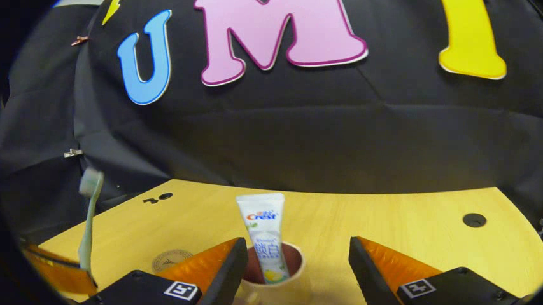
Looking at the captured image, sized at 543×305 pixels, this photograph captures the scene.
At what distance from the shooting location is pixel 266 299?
0.514 ft

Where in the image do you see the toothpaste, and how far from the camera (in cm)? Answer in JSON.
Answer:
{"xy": [266, 234], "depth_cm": 18.2}

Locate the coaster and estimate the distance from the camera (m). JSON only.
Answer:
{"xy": [171, 260], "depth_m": 0.306}

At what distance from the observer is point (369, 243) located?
11.7 centimetres

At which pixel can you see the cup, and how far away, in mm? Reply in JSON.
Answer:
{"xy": [272, 295], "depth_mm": 155}

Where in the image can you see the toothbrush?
[88,222]

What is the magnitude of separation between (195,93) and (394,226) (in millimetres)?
554

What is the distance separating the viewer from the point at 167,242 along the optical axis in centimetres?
37.1

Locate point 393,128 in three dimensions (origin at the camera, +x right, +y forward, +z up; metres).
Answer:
(0.235, 0.345, 0.054)

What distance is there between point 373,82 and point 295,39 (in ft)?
0.57

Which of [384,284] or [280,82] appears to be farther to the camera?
[280,82]

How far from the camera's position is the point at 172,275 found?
8.5 cm

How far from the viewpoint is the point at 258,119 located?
1.479ft

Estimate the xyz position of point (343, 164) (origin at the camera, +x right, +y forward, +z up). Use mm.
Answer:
(158, 432, -32)

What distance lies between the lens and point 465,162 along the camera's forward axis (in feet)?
0.97

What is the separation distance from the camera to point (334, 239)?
31.6 centimetres

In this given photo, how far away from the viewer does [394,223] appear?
1.006ft

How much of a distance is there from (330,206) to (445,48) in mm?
454

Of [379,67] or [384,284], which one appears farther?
[379,67]

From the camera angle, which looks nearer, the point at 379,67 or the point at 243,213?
the point at 243,213

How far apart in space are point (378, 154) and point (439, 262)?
0.903ft
